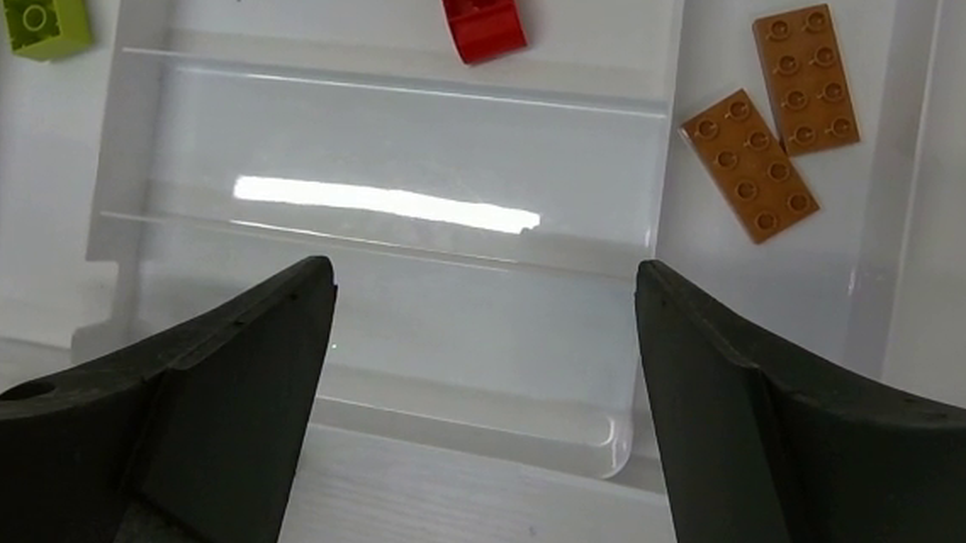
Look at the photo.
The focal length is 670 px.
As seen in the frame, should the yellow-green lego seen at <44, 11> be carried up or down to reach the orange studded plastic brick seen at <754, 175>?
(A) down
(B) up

A

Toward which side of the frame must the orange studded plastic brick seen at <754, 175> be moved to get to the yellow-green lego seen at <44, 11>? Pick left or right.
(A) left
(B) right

A

